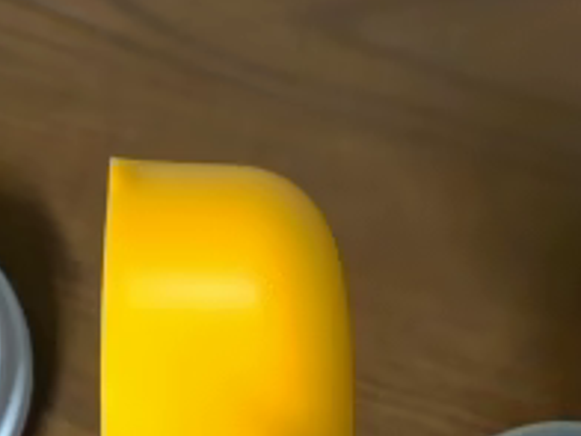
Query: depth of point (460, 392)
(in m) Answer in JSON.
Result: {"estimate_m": 0.37}
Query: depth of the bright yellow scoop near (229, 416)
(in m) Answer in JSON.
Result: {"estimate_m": 0.11}
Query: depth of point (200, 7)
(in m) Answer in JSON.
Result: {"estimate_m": 0.46}
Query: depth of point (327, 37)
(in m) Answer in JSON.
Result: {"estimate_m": 0.45}
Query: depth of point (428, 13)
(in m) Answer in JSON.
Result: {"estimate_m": 0.45}
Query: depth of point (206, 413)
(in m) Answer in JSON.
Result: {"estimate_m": 0.11}
